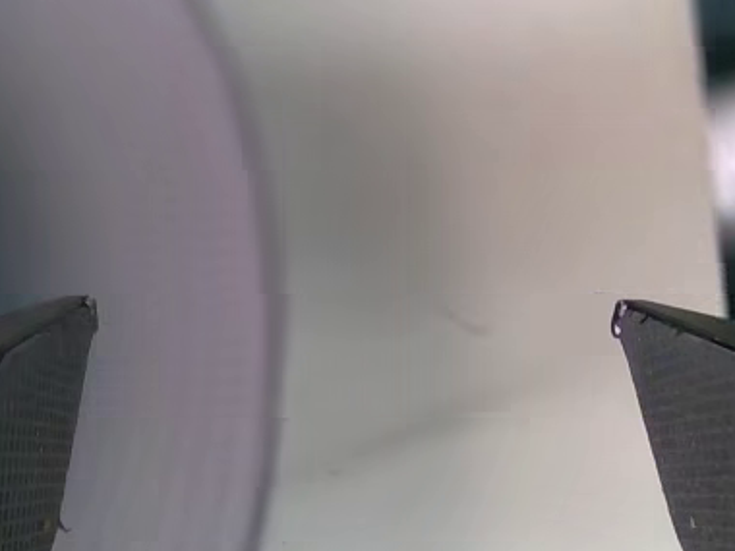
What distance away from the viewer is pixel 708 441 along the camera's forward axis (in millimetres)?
87

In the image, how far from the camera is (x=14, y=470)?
0.070 m

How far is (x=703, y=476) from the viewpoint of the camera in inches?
3.48

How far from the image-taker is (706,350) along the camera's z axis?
0.087m

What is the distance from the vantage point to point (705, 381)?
8.7 centimetres

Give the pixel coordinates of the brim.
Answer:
[157,225]

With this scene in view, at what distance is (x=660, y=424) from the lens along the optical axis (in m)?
0.098

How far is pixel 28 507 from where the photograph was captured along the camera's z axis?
74 mm

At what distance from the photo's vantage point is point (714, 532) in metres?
0.086
